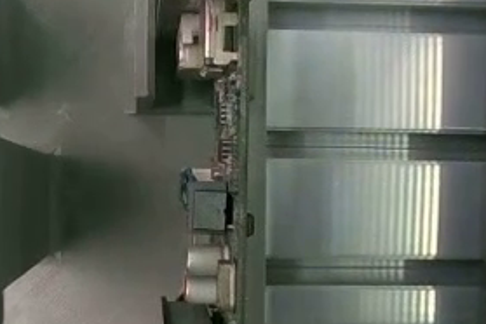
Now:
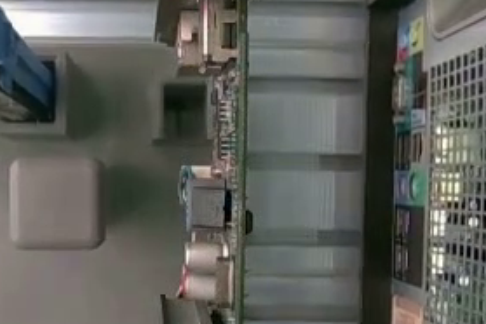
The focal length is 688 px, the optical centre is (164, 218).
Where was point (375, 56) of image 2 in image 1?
out of view
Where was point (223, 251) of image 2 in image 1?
moved
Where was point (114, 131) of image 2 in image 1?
[69, 92]
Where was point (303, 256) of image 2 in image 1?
[380, 302]
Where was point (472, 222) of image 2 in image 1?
out of view
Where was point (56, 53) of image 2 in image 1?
out of view
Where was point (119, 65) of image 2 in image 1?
out of view
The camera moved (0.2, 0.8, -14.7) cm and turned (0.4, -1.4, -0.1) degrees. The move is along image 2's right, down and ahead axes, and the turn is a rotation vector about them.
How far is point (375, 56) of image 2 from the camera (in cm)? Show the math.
In image 1: out of view, so can't triangulate
Depth by eye ≈ 34.2 cm
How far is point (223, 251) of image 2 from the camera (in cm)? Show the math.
In image 1: it moved, so can't triangulate
Depth by eye ≈ 14.6 cm
